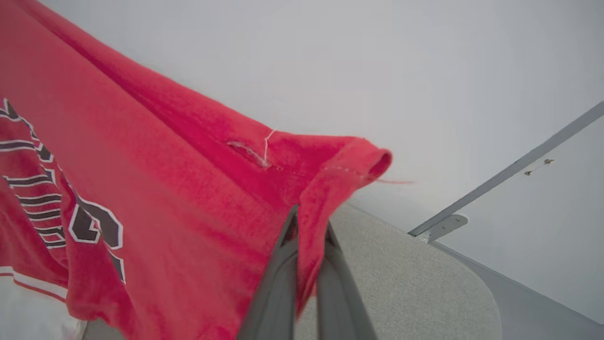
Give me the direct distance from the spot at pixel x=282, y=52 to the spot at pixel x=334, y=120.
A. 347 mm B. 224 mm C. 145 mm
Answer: C
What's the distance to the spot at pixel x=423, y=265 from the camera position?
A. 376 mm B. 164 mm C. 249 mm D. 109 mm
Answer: A
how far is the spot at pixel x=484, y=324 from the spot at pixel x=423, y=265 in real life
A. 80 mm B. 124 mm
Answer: B
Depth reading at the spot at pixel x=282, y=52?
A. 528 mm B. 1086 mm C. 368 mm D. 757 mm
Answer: C
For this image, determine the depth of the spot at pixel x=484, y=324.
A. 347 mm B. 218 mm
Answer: A
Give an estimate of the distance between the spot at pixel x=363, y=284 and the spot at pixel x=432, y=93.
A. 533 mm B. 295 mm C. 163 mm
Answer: B
